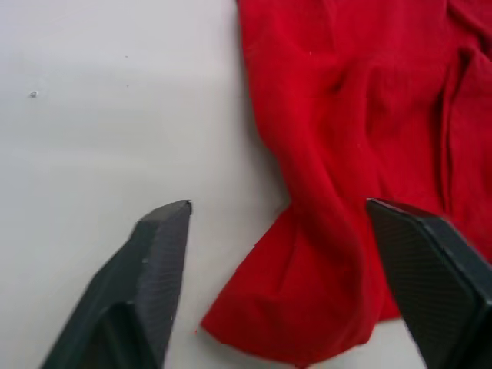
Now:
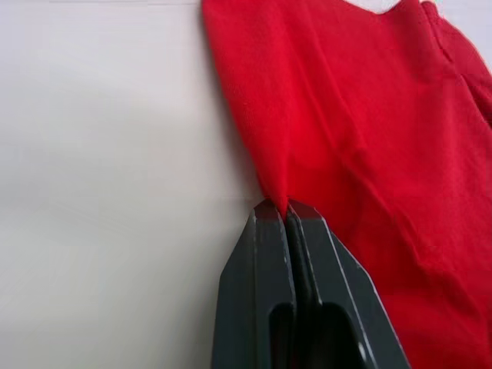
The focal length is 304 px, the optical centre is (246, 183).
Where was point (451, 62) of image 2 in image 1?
out of view
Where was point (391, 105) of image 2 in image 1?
out of view
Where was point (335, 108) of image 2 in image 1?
out of view
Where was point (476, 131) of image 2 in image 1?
out of view
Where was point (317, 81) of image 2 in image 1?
out of view
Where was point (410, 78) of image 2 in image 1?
out of view
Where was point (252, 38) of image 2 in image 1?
out of view
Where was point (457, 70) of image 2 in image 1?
out of view
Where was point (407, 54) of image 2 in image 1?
out of view
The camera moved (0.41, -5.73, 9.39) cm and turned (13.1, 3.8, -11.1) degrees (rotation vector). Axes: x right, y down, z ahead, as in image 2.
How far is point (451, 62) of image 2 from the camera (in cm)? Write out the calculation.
In image 1: out of view, so can't triangulate
Depth by eye: about 17.5 cm
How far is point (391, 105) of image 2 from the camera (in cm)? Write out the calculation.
In image 1: out of view, so can't triangulate
Depth by eye: about 14.5 cm
